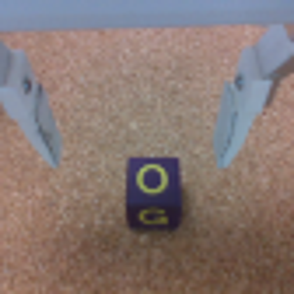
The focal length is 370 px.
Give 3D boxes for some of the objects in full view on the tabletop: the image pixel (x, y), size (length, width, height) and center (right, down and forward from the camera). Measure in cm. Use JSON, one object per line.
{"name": "purple letter cube", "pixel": [152, 183], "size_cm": [3.7, 3.4, 3.4], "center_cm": [0.4, 3.2, 24.5]}

